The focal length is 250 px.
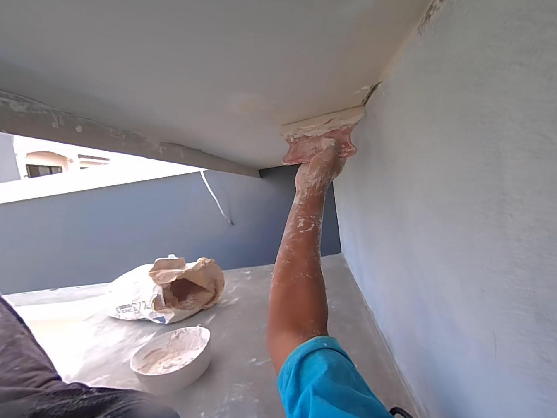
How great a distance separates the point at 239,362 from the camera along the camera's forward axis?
65.0 centimetres

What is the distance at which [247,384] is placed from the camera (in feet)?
1.870

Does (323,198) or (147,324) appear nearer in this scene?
(323,198)

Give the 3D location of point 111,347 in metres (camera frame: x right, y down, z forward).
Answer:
(-0.548, 0.453, 0.833)

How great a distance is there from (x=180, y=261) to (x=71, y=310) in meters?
0.728

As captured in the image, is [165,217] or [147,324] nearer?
[147,324]

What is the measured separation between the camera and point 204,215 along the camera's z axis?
1.582 meters

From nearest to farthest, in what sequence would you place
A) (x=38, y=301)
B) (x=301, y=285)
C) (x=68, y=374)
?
(x=301, y=285)
(x=68, y=374)
(x=38, y=301)

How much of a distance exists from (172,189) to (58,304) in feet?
2.864

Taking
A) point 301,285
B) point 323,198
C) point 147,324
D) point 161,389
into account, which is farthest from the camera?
point 147,324

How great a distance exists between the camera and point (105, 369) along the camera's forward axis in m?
0.711

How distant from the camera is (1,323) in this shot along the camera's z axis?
38.5cm

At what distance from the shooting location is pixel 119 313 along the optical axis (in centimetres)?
101.2

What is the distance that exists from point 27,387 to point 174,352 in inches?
16.07

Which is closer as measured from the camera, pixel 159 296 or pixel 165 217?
pixel 159 296

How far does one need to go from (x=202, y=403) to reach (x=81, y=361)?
1.672 feet

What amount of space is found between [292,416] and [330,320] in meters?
0.479

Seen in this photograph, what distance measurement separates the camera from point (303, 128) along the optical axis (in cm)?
51.2

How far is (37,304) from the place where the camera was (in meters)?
1.289

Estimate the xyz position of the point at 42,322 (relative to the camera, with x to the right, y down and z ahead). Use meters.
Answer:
(-0.971, 0.465, 1.045)

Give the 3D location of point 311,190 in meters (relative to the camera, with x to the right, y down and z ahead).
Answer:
(0.056, -0.031, 0.425)

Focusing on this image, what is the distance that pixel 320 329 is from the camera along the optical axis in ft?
1.203

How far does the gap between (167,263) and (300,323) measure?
26.97 inches
